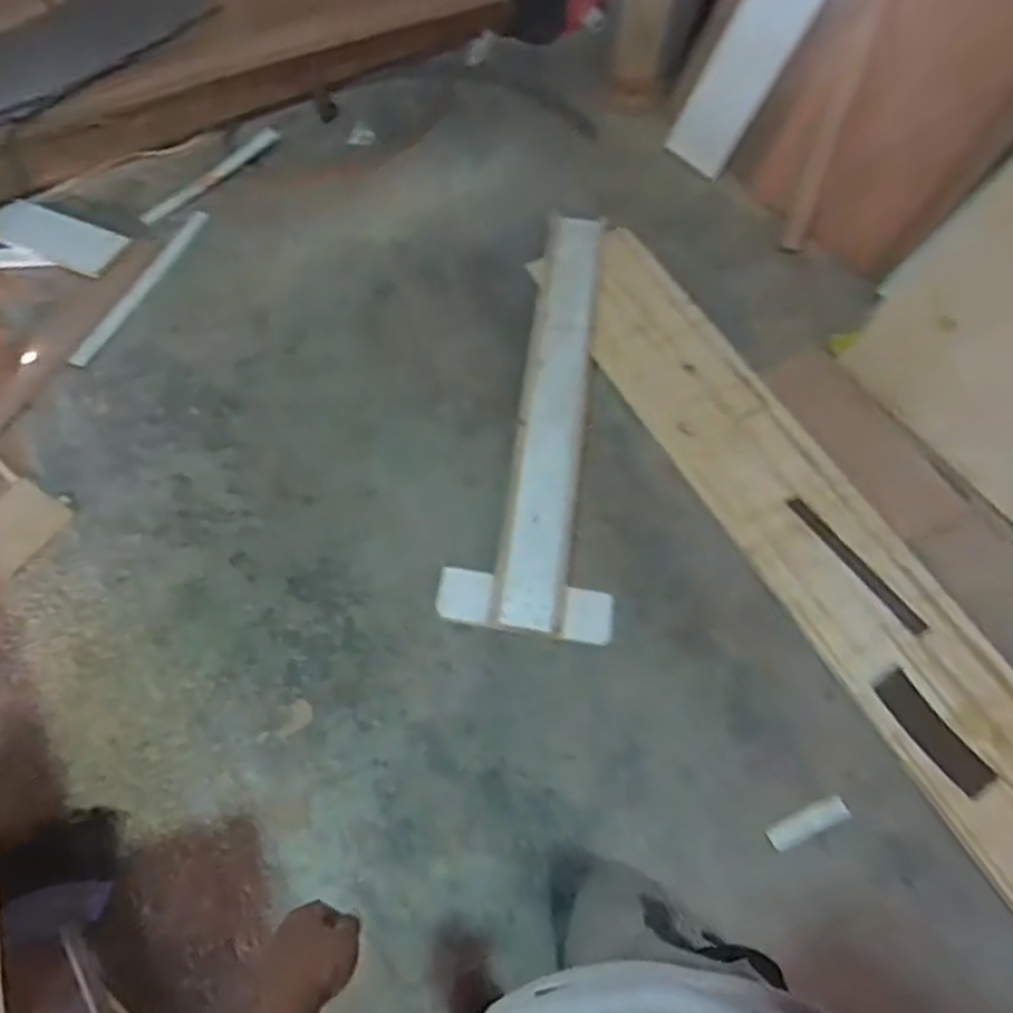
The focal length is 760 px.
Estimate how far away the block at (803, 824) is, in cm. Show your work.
Endpoints: (770, 844), (846, 804)
Actual size: about 15.7 cm
Apparent size = sqrt((846 - 770)^2 + (844 - 804)^2) = 86 px
Depth = focal length * actual size / apparent size = 760 * 15.7 / 86 = 138.7 cm
